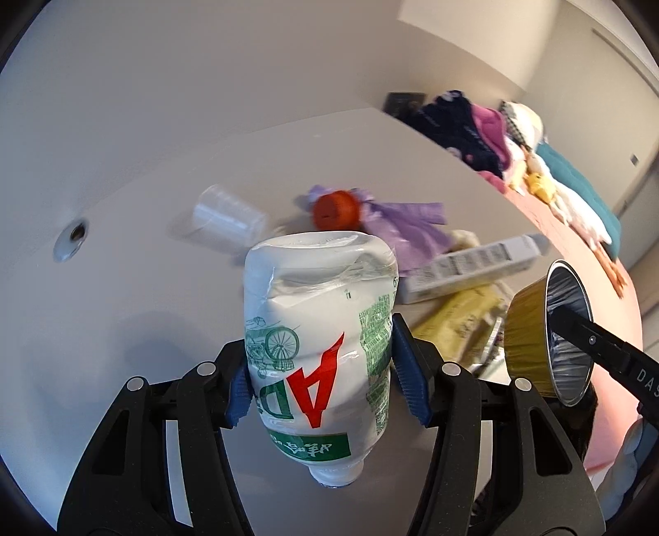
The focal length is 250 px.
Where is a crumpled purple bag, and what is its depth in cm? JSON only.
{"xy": [407, 222], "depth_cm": 23.7}
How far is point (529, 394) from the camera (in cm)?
5.4
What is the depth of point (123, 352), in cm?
14.9
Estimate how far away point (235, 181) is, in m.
0.28
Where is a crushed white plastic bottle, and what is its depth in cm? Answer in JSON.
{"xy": [317, 330], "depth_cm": 7.9}
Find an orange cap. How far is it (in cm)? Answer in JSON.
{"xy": [336, 210], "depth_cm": 22.2}
